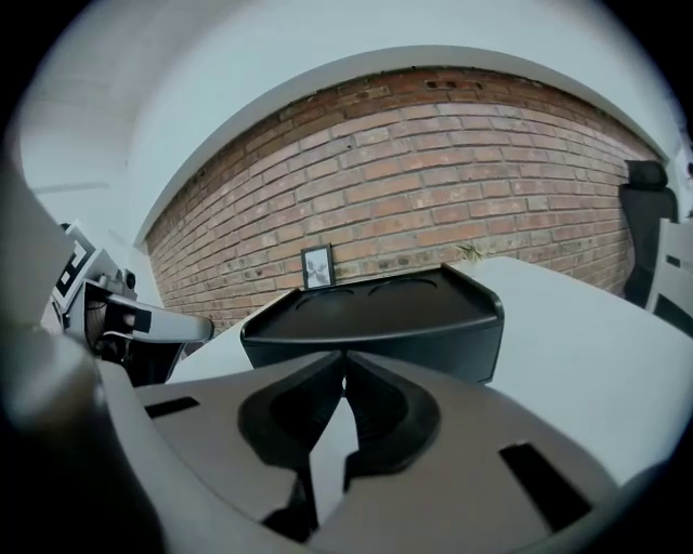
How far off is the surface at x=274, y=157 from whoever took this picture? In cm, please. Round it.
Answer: 50
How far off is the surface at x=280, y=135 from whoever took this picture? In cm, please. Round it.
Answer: 47
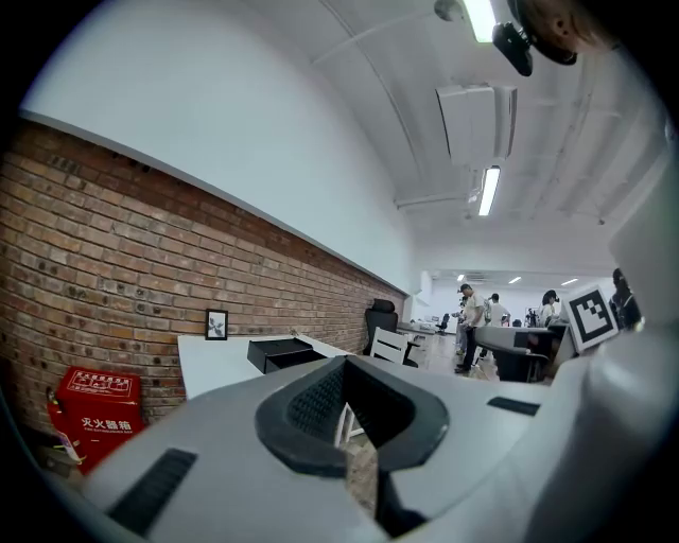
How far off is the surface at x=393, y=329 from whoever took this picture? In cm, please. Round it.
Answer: 193
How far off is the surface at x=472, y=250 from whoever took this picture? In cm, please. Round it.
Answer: 284
